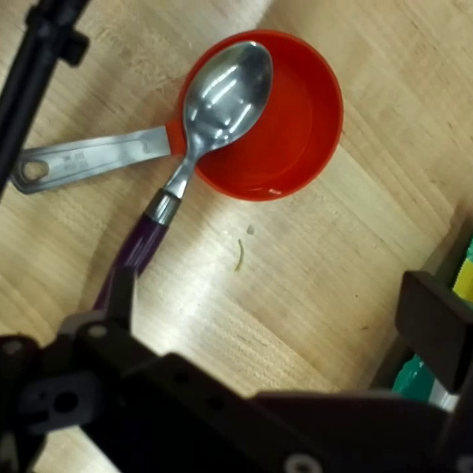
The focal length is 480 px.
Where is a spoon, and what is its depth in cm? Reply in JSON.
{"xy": [228, 90], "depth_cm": 19.3}
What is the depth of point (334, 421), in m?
0.09
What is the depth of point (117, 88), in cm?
23.4
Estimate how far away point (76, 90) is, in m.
0.23
